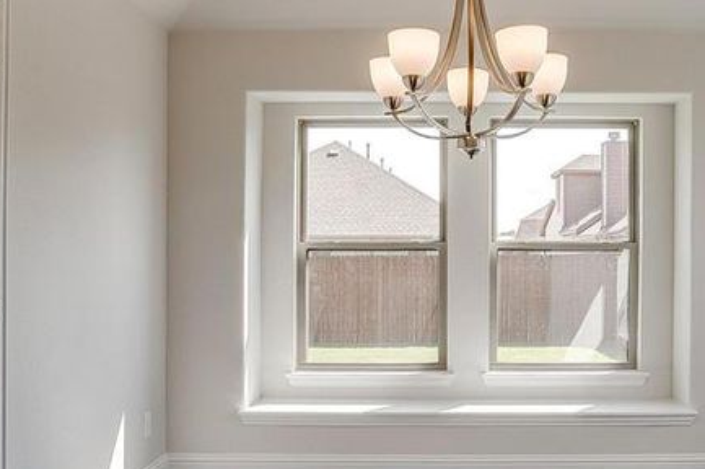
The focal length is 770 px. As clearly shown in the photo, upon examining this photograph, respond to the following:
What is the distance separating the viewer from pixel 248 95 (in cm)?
442

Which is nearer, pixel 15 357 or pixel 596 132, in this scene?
pixel 15 357

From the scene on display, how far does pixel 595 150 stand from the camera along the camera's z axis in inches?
179

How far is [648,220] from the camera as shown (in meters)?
4.37

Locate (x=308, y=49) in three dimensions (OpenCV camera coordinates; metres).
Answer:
(-0.22, -1.02, 4.34)

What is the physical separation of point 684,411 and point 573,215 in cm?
131

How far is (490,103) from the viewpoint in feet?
14.8

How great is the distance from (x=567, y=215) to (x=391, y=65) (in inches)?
95.9

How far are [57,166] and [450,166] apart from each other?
2179mm

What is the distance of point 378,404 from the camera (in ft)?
14.6

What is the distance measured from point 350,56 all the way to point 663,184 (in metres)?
1.97

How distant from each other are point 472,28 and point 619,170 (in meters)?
2.54

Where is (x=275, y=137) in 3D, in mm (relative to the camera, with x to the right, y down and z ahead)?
(-428, -571, 4692)

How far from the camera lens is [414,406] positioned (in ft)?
14.3

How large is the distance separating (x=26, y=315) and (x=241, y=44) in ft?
6.53

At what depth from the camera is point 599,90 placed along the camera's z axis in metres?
4.10

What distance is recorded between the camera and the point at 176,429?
4.43 meters

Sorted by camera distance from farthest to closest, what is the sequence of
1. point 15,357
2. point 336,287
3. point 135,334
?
point 336,287 > point 135,334 > point 15,357

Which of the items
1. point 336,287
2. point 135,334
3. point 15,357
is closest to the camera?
point 15,357

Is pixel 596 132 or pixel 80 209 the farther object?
pixel 596 132

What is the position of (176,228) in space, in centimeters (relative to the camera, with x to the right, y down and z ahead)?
(-94, -3, 444)

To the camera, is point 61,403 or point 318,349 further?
point 318,349

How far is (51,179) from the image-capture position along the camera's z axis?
10.6 feet
